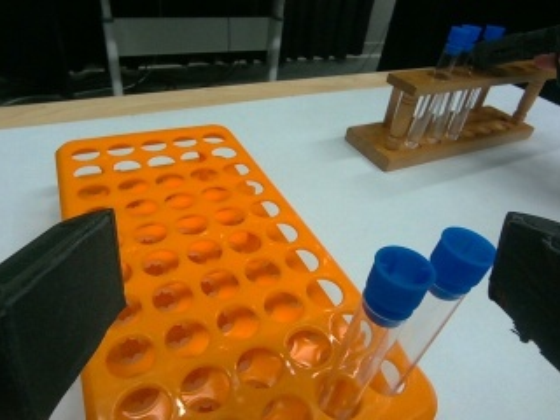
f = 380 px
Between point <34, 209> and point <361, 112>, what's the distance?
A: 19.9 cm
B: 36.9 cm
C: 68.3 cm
B
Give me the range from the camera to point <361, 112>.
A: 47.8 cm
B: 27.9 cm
A
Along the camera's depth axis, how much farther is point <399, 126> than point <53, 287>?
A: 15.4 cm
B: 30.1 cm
B
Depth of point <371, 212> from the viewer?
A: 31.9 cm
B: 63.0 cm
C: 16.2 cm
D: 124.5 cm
A
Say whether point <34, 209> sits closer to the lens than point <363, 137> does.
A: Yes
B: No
A
